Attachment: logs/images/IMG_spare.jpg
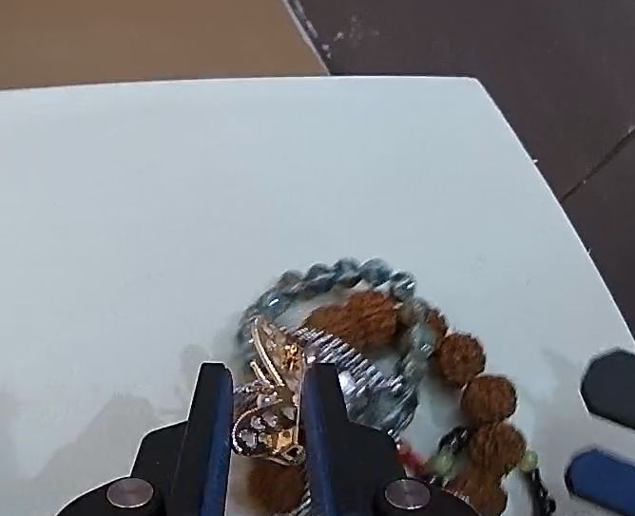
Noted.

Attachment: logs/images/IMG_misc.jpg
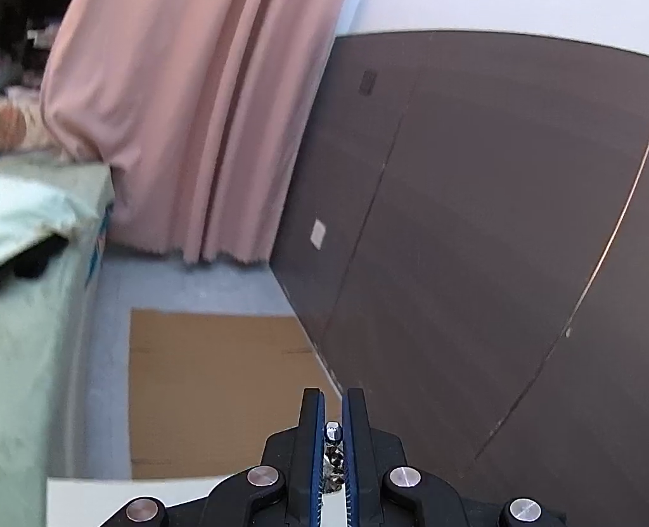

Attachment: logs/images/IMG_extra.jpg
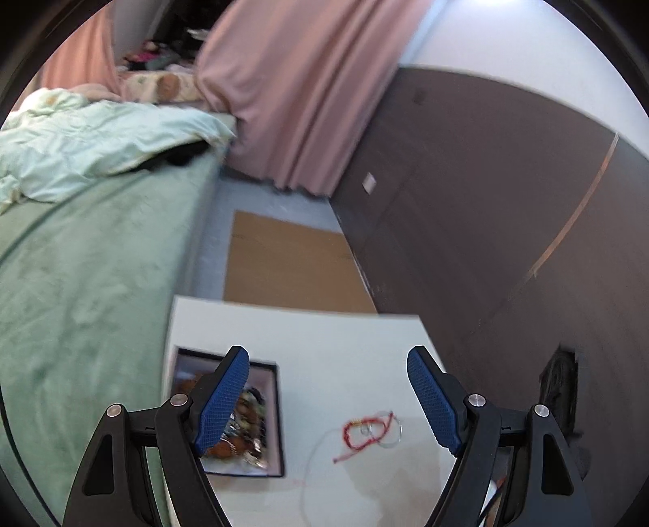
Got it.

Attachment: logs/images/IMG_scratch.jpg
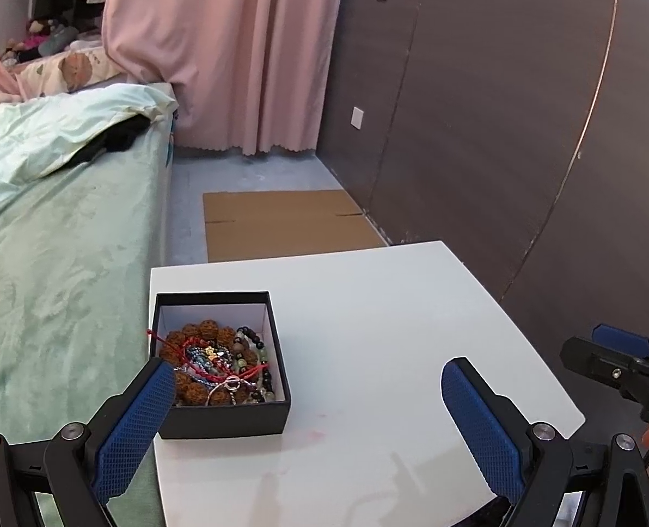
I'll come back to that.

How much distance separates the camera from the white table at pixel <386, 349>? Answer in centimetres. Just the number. 34.8
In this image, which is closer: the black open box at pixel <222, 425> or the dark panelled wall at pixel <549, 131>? black open box
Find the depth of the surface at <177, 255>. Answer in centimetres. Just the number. 105.8
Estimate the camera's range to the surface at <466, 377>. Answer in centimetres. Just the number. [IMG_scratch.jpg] 9.4
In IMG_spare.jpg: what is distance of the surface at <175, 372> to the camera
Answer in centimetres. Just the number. 16.2
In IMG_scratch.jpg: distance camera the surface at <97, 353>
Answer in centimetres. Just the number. 27.1
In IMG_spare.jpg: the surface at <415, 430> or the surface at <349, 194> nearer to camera surface at <415, 430>
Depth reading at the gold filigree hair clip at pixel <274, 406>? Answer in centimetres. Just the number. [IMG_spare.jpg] 14.3
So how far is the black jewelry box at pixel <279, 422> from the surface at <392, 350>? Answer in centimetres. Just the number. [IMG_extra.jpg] 25.1
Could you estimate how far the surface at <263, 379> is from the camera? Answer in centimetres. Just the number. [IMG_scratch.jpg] 27.6
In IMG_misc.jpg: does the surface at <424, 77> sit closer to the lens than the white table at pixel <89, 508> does no
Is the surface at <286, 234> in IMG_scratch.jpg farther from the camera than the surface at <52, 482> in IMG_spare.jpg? yes
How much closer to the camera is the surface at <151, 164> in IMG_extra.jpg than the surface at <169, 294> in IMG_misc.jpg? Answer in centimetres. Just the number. 104.3
